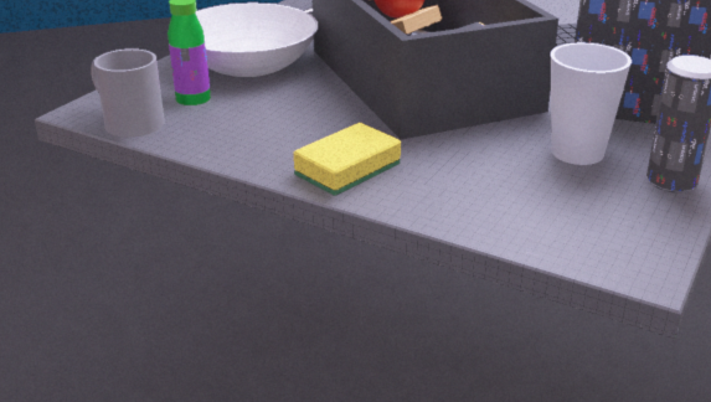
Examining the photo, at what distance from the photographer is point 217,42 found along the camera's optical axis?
1205 millimetres

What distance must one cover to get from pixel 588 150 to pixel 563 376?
3.267ft

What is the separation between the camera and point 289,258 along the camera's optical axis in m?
2.179

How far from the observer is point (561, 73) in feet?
2.890

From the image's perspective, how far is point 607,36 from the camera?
0.979 meters

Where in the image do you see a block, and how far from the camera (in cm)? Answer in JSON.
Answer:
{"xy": [417, 20], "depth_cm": 108.0}

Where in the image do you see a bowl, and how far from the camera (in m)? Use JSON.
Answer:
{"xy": [253, 36], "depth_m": 1.223}

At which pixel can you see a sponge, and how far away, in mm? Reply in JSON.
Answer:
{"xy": [346, 158], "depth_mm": 883}

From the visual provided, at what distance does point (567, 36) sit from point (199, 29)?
0.532 m

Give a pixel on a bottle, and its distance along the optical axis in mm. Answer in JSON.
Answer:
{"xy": [187, 53], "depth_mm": 1028}

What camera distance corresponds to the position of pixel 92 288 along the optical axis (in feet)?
6.832

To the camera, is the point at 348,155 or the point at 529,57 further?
the point at 529,57

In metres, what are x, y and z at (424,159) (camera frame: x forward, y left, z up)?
(0.941, -0.077, 0.046)

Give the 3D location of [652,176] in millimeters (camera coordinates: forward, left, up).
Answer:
(881, -310, 25)

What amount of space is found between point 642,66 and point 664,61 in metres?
0.025

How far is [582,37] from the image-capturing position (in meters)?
0.989

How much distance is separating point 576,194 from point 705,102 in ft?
0.508

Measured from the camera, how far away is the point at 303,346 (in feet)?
6.205

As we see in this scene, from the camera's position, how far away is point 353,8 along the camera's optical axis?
3.411 feet
